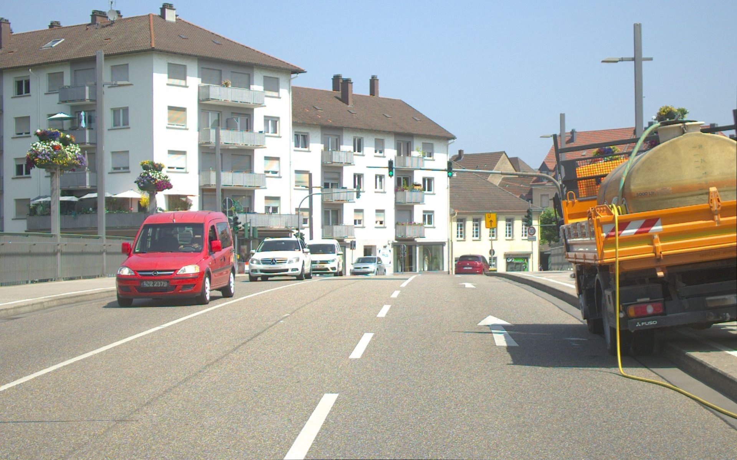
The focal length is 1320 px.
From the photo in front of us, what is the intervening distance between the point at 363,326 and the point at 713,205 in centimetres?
608

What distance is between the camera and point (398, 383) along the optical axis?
11.8m

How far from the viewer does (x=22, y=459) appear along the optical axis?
806 centimetres

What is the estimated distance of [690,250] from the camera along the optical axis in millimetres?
12658

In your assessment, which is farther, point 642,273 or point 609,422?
point 642,273

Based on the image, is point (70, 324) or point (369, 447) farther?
point (70, 324)

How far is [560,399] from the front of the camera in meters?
10.8

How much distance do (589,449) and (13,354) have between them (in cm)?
848

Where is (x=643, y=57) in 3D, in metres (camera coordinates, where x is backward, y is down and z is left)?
(-36.81, -4.68, -7.76)

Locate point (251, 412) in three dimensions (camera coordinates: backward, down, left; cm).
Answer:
(-1010, 143, 88)

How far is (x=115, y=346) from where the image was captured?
15.4 metres

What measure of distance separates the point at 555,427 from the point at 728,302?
4.32 metres

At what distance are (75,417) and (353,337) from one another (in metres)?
6.75

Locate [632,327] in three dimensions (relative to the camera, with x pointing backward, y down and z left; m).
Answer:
(-13.03, 1.01, -2.64)

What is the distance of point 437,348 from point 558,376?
2762mm

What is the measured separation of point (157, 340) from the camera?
16.2 meters

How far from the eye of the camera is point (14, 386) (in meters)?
11.7

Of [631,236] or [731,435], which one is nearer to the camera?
[731,435]

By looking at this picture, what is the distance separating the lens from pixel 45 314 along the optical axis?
2241 cm

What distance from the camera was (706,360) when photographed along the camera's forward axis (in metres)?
12.5

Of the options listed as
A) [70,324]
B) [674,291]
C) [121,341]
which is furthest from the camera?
[70,324]

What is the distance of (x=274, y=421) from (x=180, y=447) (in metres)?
1.25

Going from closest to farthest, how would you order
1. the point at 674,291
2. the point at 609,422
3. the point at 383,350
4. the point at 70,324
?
the point at 609,422
the point at 674,291
the point at 383,350
the point at 70,324
